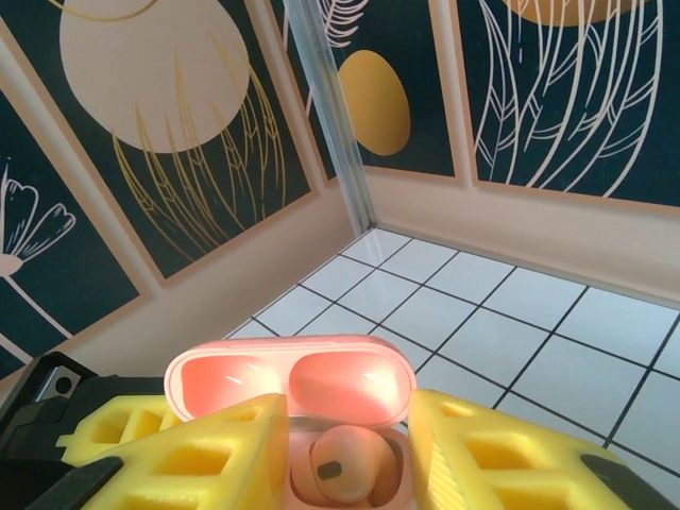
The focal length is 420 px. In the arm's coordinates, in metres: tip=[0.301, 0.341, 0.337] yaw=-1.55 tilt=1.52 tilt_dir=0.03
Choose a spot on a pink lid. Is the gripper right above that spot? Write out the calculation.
Pink lid: at (353, 379)
Where the gripper would land: (351, 421)
Gap right in the image ≈ 0.001 m
Gap up in the image ≈ 0.008 m
Image right, in the arm's axes = (cos(yaw), sin(yaw)) = (cos(-1.55), sin(-1.55)) = (0.021, -1.000)
Image up, in the arm's axes = (-sin(yaw), cos(yaw)) = (1.000, 0.021)
Move = gap right × image right + gap up × image up = 0.001 × (0.021, -1.000) + 0.008 × (1.000, 0.021) = (0.008, -0.001) m
Goal = tip + move = (0.301, 0.341) + (0.008, -0.001) = (0.309, 0.340) m
Length of the move = √(0.008² + (-0.001)²) = 0.008 m
Lined up (within 0.02 m)? 0.008 < 0.02, so yes
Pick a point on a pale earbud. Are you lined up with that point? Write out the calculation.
Pale earbud: at (351, 466)
Where the gripper would land: (351, 421)
Gap right in the image ≈ 0.000 m
Gap up in the image ≈ -0.012 m
Image right, in the arm's axes = (cos(yaw), sin(yaw)) = (cos(-1.55), sin(-1.55)) = (0.021, -1.000)
Image up, in the arm's axes = (-sin(yaw), cos(yaw)) = (1.000, 0.021)
Move = gap right × image right + gap up × image up = 0.000 × (0.021, -1.000) + (-0.012) × (1.000, 0.021) = (-0.012, 0.000) m
Goal = tip + move = (0.301, 0.341) + (-0.012, 0.000) = (0.289, 0.341) m
Length of the move = √((-0.012)² + 0.000²) = 0.012 m
Lined up (within 0.02 m)? 0.012 < 0.02, so yes
